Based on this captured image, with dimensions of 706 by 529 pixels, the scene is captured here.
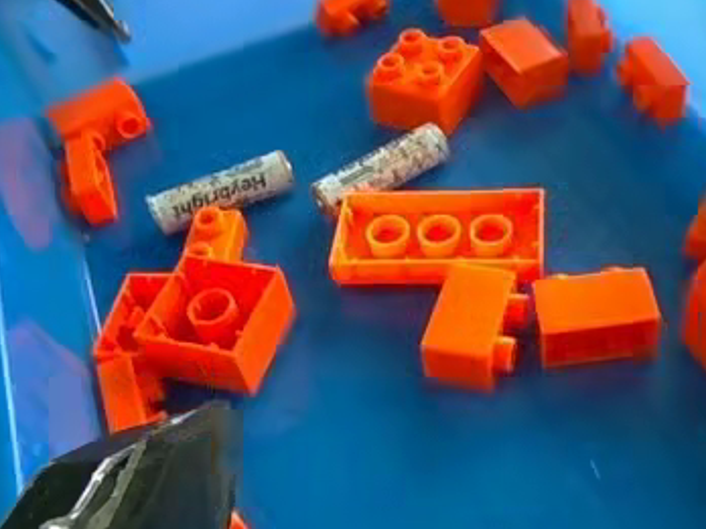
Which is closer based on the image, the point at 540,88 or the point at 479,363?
the point at 479,363

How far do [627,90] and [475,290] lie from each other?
4.30 inches

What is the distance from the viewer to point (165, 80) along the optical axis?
329mm

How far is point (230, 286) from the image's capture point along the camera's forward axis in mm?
225

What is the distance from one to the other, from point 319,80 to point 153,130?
6.4 centimetres

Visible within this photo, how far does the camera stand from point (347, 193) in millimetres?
252

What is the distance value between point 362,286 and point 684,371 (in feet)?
0.309

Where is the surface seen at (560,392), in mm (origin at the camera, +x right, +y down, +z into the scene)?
(53, 33, 200)

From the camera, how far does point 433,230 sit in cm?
23.9

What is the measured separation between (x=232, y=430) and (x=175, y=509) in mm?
23

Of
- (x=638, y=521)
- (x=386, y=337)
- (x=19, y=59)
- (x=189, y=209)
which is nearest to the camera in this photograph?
(x=638, y=521)

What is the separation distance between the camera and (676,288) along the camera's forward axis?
0.709 ft

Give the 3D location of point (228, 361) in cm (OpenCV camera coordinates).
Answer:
(-3.1, 2.5, 20.6)

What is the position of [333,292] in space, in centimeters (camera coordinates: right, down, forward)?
(-0.5, 0.9, 24.0)

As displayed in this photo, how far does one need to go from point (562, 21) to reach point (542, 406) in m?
0.171

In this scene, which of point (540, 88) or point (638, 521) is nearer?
point (638, 521)

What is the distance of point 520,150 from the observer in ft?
0.878

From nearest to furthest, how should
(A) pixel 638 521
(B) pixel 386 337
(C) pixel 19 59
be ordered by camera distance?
(A) pixel 638 521 < (B) pixel 386 337 < (C) pixel 19 59

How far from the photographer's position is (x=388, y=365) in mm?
217

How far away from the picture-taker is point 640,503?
0.176 meters

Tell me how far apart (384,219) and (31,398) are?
110mm

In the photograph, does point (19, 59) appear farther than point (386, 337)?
Yes

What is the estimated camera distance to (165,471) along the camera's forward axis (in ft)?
0.248
